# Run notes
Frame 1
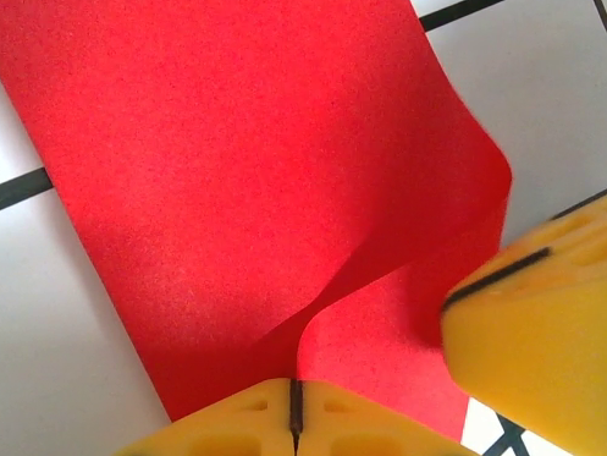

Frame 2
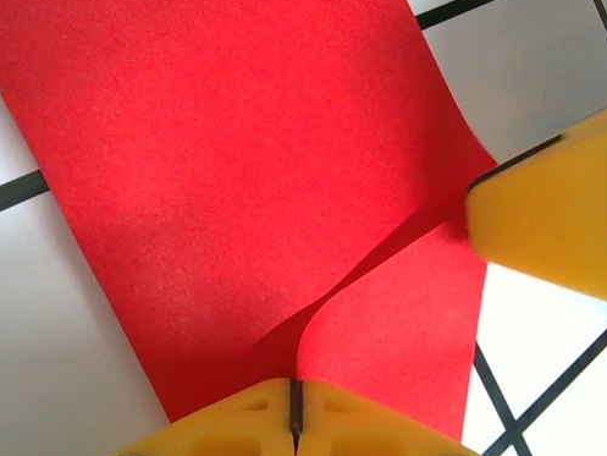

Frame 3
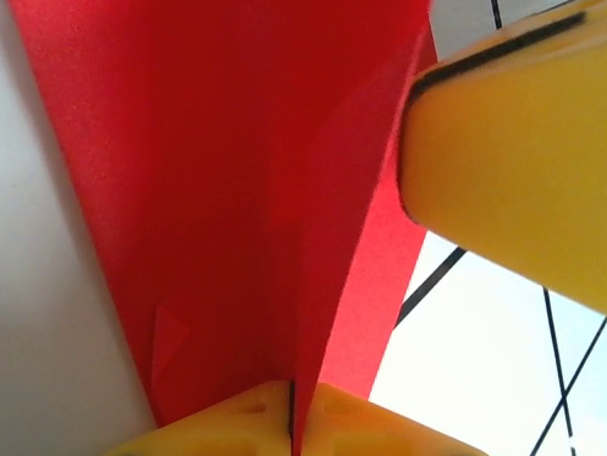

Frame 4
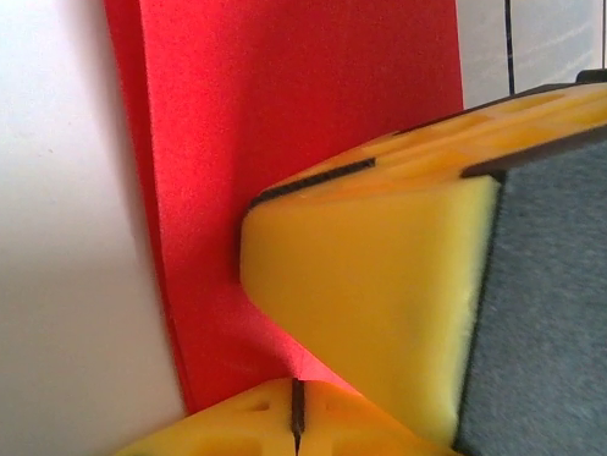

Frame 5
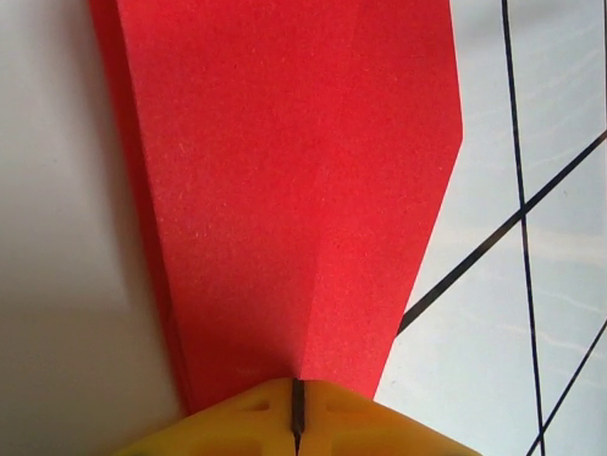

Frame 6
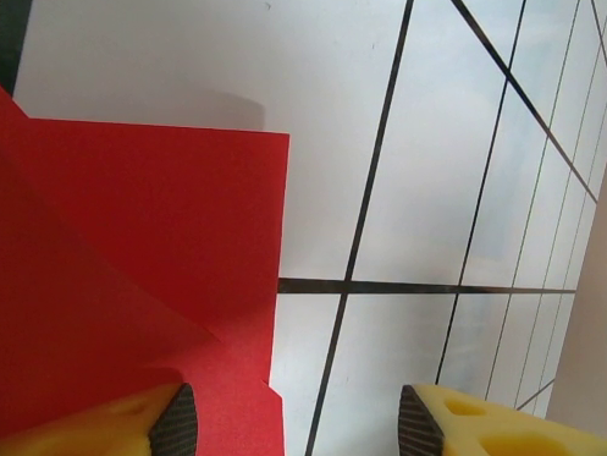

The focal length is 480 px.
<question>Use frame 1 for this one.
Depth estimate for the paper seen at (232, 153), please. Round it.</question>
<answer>10cm.</answer>
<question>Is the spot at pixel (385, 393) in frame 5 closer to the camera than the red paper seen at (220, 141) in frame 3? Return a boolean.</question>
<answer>False</answer>
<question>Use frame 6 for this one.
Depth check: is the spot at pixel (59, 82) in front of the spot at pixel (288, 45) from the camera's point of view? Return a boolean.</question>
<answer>True</answer>
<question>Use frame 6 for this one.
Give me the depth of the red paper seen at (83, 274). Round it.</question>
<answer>7cm.</answer>
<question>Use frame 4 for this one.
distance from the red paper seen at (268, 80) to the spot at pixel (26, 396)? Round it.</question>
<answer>6cm.</answer>
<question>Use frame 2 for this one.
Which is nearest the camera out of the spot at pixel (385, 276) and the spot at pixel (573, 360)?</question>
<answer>The spot at pixel (385, 276).</answer>
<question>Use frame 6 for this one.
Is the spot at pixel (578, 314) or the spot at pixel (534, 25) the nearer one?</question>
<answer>The spot at pixel (534, 25).</answer>
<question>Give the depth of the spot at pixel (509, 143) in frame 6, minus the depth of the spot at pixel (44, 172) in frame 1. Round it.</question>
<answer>16cm.</answer>
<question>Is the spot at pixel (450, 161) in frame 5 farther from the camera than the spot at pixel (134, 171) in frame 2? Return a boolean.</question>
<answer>True</answer>
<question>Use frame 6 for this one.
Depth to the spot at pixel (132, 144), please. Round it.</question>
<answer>8cm.</answer>
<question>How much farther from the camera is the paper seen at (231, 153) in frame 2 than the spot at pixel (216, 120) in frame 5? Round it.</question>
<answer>2cm.</answer>
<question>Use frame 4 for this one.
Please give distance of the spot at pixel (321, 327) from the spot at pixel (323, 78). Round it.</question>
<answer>5cm.</answer>
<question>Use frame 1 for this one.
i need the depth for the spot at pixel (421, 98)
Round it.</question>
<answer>12cm.</answer>
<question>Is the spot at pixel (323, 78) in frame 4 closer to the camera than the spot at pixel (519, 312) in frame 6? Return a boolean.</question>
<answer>True</answer>
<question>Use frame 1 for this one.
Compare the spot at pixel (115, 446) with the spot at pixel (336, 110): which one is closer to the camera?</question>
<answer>The spot at pixel (115, 446).</answer>
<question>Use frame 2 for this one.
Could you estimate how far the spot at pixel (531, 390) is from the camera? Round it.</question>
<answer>12cm.</answer>
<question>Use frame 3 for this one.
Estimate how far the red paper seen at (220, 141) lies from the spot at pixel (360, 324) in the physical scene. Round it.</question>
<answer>6cm.</answer>
